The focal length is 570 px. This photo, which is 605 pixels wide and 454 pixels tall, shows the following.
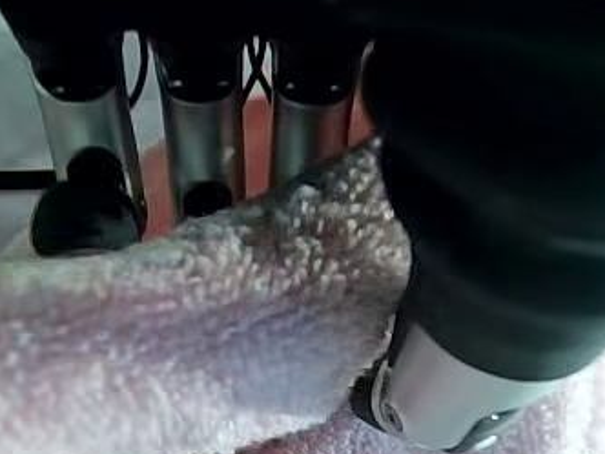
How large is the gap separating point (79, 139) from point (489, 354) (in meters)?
0.106

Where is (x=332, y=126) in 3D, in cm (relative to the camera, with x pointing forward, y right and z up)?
(14.1, 0.7, 2.3)

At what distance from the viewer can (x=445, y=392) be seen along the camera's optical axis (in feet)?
0.292

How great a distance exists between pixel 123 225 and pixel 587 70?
113 mm

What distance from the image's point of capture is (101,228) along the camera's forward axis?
0.137 metres

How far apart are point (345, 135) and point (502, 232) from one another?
8.6cm

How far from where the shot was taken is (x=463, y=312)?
80mm

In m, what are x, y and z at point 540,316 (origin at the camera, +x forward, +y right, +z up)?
(0.070, 0.029, -0.011)

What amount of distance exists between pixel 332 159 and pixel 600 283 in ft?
0.270

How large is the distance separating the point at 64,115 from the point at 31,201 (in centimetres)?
9.4

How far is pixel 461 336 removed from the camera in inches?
3.33

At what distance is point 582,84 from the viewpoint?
5.2cm

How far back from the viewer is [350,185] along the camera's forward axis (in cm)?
13.3

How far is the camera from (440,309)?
0.278 ft

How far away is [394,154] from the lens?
2.89 inches

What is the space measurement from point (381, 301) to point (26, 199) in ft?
0.508

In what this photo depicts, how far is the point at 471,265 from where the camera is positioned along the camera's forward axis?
2.76 inches

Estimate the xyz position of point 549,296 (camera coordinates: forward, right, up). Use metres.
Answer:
(0.067, 0.029, -0.008)
